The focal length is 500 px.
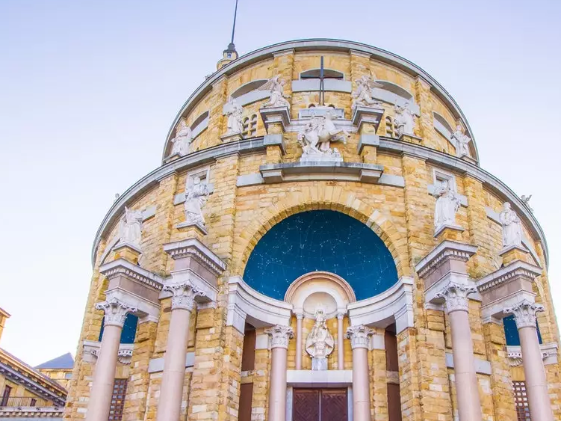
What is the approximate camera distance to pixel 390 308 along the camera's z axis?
1655cm

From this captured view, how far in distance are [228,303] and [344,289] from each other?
4.89 meters

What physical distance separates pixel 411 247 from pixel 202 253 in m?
7.02

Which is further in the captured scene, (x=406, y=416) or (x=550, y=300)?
(x=550, y=300)

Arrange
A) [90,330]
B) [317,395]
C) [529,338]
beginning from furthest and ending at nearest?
1. [90,330]
2. [317,395]
3. [529,338]

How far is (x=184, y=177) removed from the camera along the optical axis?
2068 centimetres

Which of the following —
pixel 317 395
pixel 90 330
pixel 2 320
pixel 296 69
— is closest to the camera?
pixel 317 395

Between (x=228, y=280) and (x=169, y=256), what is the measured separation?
6.82 ft

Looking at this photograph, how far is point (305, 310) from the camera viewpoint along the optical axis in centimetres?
1831

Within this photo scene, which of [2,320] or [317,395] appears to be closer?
[317,395]

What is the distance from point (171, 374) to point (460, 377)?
8131 millimetres

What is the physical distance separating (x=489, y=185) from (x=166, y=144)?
16.8 metres

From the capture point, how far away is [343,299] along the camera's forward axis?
18.3m

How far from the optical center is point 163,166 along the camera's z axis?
2093cm

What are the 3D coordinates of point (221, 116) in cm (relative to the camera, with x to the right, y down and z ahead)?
(-255, -411, 2353)

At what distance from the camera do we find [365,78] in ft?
70.0

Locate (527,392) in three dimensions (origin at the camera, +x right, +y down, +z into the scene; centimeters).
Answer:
(744, 543, 1376)

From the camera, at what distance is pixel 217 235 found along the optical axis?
1762cm

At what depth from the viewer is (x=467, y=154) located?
935 inches

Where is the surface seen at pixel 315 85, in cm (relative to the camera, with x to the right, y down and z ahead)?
(171, -551, 2336)

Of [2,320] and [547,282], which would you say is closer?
[547,282]

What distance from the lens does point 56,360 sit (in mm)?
46790

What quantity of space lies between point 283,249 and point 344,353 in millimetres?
4466
